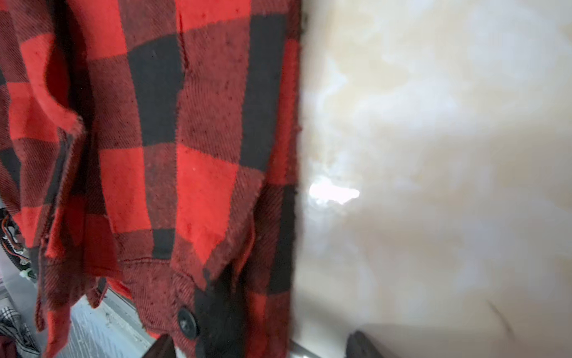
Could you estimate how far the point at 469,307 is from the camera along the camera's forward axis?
0.246 feet

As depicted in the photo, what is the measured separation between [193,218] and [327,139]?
0.174ft

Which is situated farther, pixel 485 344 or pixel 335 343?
pixel 335 343

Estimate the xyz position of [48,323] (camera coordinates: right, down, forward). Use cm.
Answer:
(-10.5, 6.0, 11.2)

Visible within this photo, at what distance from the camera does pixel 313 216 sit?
0.307 feet

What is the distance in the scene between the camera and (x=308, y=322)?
4.13 inches

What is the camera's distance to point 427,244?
0.077m

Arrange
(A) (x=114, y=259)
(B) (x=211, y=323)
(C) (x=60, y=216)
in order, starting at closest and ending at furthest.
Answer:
1. (B) (x=211, y=323)
2. (C) (x=60, y=216)
3. (A) (x=114, y=259)

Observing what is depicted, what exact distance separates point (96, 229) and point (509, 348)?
0.545 ft

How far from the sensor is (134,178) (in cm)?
12.4

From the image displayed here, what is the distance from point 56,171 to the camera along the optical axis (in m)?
0.131

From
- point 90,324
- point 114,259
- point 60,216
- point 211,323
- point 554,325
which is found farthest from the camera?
point 90,324

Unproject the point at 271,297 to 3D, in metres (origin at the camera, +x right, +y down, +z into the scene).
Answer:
(-0.006, 0.040, 0.100)

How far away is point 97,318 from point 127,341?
2.11 inches

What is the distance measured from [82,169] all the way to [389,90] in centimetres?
14.3

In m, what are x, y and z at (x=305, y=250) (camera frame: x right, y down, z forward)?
(0.006, 0.023, 0.098)

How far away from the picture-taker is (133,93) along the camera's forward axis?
0.380 feet

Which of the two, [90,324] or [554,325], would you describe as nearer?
[554,325]

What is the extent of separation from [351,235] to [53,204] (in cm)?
15.0

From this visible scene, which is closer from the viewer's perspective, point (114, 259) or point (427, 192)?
point (427, 192)

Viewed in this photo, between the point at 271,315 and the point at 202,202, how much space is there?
0.151 ft

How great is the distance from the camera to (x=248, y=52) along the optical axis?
81 millimetres

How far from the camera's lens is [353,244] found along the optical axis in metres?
0.088
